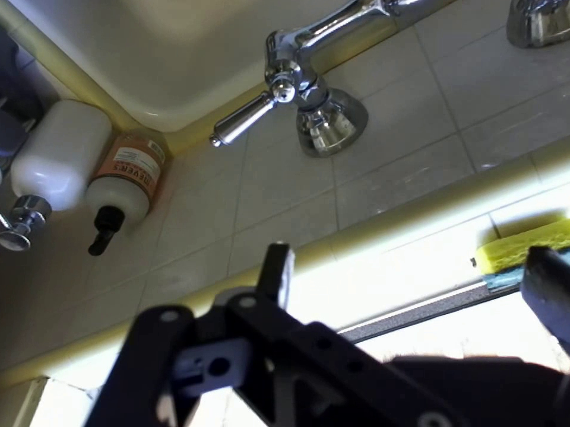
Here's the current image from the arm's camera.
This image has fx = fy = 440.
(1) How far into the scene is the white soap bottle @ (x=60, y=154), counting from the camera? Use a full sentence.
Solution: The camera sees the white soap bottle @ (x=60, y=154) at a depth of 18.9 inches.
(2) Depth of the brown soap bottle @ (x=126, y=172) from the viewer? Use a full sentence.
Solution: Seen from the camera, the brown soap bottle @ (x=126, y=172) lies at a depth of 20.0 inches.
(3) Who's farther from the camera here, the spot at (x=314, y=206) or the spot at (x=51, y=390)? Use a full sentence.
Solution: Of the two, the spot at (x=314, y=206) and the spot at (x=51, y=390), the farther is the spot at (x=51, y=390).
(4) How far is the spot at (x=442, y=267) from where the picture was taken? Use a full sentence.
Solution: In this image, the depth of the spot at (x=442, y=267) is roughly 12.9 inches.
(5) From this vantage point, how far off is the spot at (x=358, y=69)? Tell me briefly.
Solution: The spot at (x=358, y=69) sits 18.4 inches from the camera.
(6) Depth to the spot at (x=189, y=351), please. Tell me briefly.
Solution: The spot at (x=189, y=351) is at a depth of 4.1 inches.
(7) The spot at (x=323, y=353) — depth? Use a full sentence.
Solution: The distance between the lens and the spot at (x=323, y=353) is 3.5 inches.
